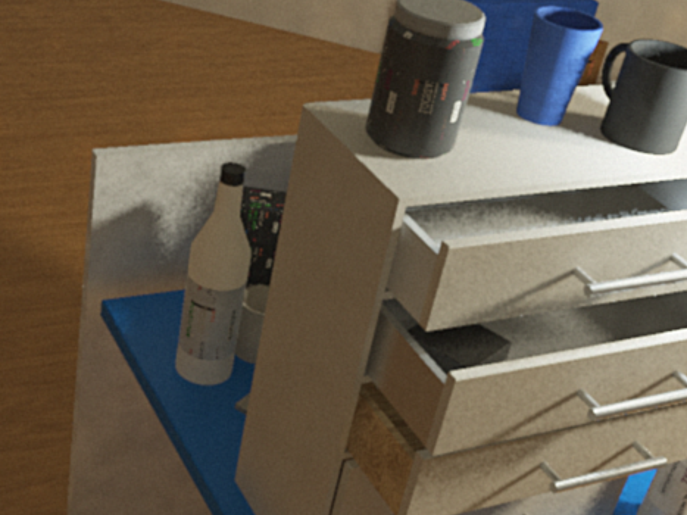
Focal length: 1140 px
the bottle located at column 215, row 287 distance from lens - 1.41 meters.
depth of the cup located at column 555, row 62 - 1.12 meters.
distance from camera to the box located at column 462, row 346 - 1.10 meters.
the box located at column 462, row 346 to the bottle located at column 215, row 287 dist - 0.41 meters.
proximity winner the surface at column 284, row 428 vs the jar located at column 424, row 75 - The jar located at column 424, row 75.
estimated depth of the surface at column 327, row 477 - 1.14 meters.
the cup located at column 555, row 62 / the jar located at column 424, row 75 distance - 0.18 meters.
which farther the surface at column 612, row 384 vs the surface at column 524, row 502 - The surface at column 524, row 502.
